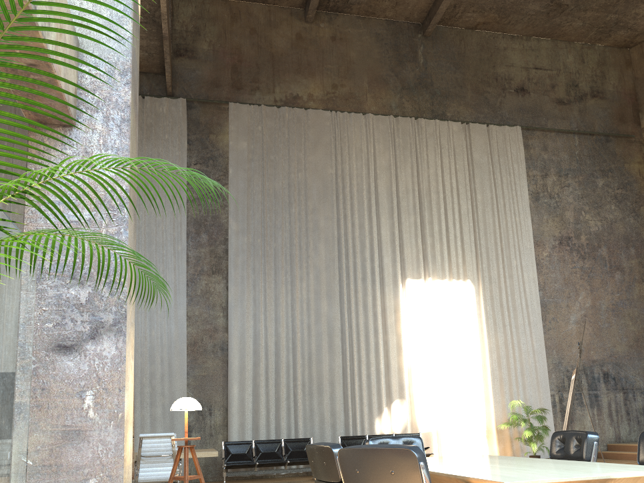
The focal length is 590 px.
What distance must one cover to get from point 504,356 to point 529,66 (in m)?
8.27

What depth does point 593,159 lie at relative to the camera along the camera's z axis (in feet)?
54.1

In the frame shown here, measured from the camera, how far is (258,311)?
12.9 m

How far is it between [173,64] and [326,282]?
634cm

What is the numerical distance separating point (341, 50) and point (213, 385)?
9.08 metres

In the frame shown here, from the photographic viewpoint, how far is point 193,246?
13320mm

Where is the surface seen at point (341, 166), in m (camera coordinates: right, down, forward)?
(0.48, -1.80, 14.59)

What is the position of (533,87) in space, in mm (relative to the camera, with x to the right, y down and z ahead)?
(5805, -4187, 16788)

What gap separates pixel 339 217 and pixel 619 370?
8.21 m

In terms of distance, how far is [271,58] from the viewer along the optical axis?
50.1 feet

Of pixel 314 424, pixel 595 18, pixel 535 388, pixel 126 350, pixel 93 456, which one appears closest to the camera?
pixel 93 456

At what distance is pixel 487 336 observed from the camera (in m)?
13.9

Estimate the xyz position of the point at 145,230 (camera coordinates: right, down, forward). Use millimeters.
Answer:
(-3872, -219, 13012)

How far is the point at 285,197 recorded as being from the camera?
1403 centimetres

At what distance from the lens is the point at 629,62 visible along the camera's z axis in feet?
58.4

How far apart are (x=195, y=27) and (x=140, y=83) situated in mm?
2034

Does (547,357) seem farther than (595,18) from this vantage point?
No

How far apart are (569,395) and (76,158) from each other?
5.68 metres

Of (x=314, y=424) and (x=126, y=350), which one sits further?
(x=314, y=424)

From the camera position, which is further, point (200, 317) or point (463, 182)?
point (463, 182)

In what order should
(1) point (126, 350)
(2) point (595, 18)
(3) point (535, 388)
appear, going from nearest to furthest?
1. (1) point (126, 350)
2. (3) point (535, 388)
3. (2) point (595, 18)

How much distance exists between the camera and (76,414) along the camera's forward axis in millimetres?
3952

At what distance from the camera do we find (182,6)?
1517 cm
